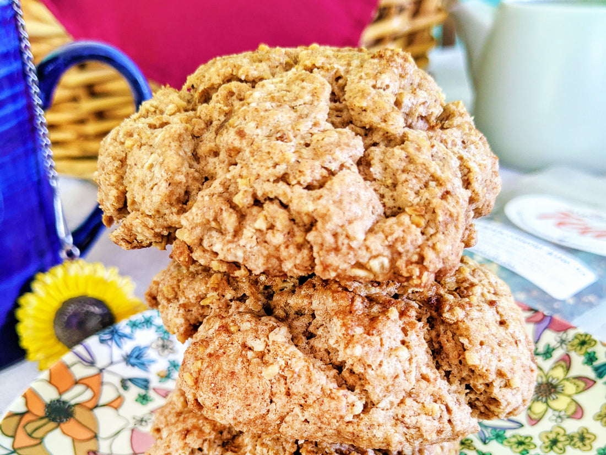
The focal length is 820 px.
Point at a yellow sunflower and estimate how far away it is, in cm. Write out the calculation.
Position in the image: (72, 308)
Edges: (20, 337), (126, 277)
Size in pixels = √((126 − 20)² + (337 − 277)²) = 122 px
True size ≈ 3.4 cm
Distance from the camera = focal length × true size / size in pixels = 820 × 3.4 / 122 = 22.9 cm
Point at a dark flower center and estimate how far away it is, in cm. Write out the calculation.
Position in the image: (80, 319)
Edges: (54, 331), (108, 308)
Size in pixels = √((108 − 54)² + (331 − 308)²) = 59 px
True size ≈ 1.6 cm
Distance from the camera = focal length × true size / size in pixels = 820 × 1.6 / 59 = 22.2 cm
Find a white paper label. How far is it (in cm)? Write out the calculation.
Position in the image: (533, 260)
Edges: (476, 228), (588, 285)
Size in pixels = √((588 − 476)² + (285 − 228)²) = 126 px
True size ≈ 4.1 cm
Distance from the camera = focal length × true size / size in pixels = 820 × 4.1 / 126 = 26.7 cm
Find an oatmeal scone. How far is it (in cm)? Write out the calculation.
Position in the image: (303, 167)
Edges: (100, 164), (497, 174)
Size in pixels = √((497 − 100)² + (174 − 164)²) = 397 px
True size ≈ 7.7 cm
Distance from the camera = focal length × true size / size in pixels = 820 × 7.7 / 397 = 15.9 cm
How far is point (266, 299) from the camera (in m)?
0.174
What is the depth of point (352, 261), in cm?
15.0
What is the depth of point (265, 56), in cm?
17.5
